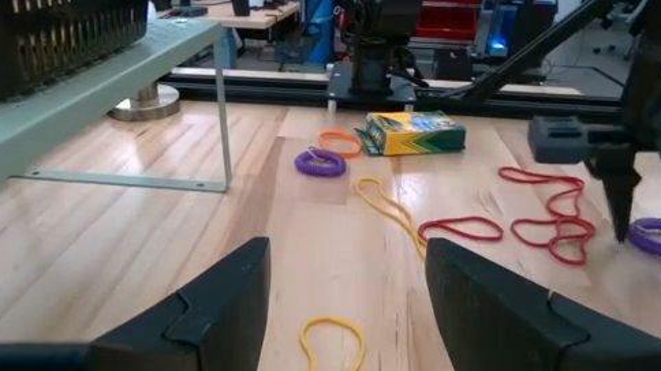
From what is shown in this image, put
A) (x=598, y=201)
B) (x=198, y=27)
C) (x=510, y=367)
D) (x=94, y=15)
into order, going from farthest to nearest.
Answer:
(x=598, y=201)
(x=198, y=27)
(x=94, y=15)
(x=510, y=367)

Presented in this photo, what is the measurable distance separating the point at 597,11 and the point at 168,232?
56.7 cm

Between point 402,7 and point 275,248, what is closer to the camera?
point 275,248

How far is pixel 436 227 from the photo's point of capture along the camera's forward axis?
37.8cm

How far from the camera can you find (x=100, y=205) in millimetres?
383

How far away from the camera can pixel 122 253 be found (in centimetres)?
32.7

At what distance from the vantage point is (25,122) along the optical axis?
15.0cm

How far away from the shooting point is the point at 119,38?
23.5 centimetres

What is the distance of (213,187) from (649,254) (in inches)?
14.62

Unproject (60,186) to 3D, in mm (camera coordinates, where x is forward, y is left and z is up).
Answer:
(409, 258, -1)

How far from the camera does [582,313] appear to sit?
0.068 m

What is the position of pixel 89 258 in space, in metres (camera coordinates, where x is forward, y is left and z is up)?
(0.320, 0.179, -0.054)

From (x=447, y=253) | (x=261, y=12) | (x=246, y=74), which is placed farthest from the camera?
(x=261, y=12)

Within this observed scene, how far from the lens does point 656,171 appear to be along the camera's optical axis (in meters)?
0.496

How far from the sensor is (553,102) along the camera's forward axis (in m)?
0.636

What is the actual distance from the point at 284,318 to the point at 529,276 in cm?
17.9

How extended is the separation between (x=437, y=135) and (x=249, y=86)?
30.5 cm

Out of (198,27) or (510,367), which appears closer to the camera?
(510,367)

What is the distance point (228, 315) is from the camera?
71 millimetres

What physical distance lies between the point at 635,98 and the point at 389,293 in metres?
0.215

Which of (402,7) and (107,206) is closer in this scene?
(107,206)

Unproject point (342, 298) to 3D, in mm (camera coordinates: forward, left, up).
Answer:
(297, -7, -75)

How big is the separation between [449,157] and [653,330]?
10.17 inches
